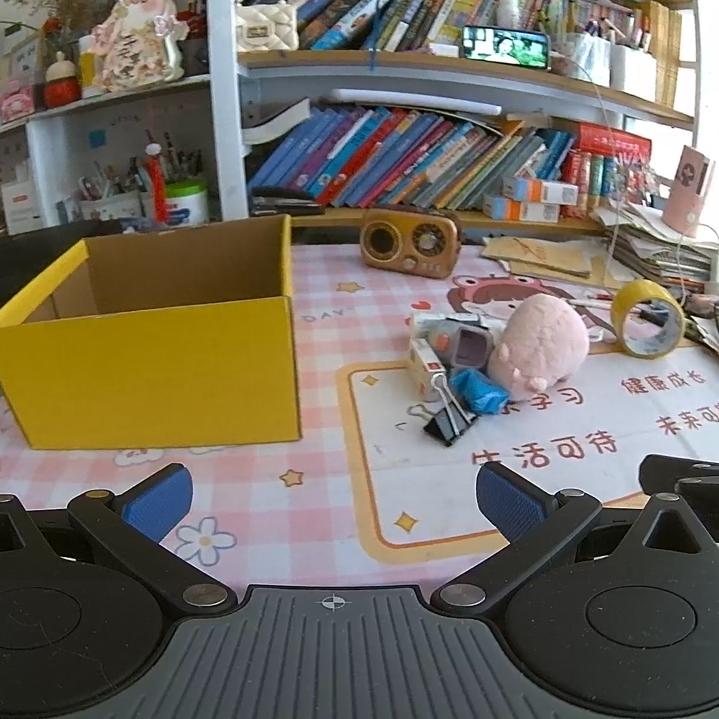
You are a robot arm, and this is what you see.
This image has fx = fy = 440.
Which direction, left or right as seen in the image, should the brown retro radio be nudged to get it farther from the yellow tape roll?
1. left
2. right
1
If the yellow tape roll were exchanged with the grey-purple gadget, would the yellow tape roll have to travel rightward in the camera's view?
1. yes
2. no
2
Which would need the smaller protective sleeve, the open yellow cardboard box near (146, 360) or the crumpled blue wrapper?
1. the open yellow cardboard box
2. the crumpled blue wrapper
2
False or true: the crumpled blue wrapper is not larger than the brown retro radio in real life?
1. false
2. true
2
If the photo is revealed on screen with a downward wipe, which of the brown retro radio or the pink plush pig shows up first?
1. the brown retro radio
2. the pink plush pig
1
